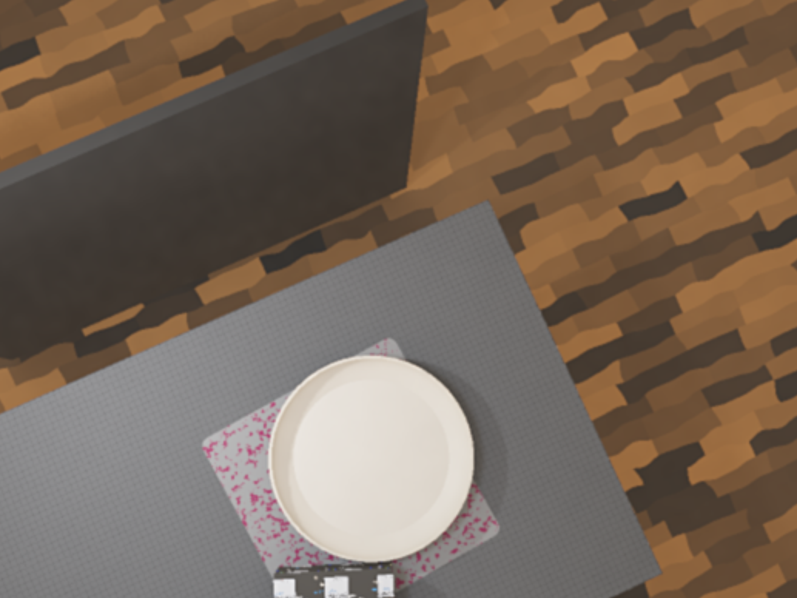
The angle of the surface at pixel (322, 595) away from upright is 90 deg.
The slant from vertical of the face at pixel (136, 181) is 0 deg.
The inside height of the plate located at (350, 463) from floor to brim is 3.0 centimeters.
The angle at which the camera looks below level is 80 deg.
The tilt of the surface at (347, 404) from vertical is 90 deg.
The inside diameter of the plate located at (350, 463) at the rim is 26.9 centimeters.
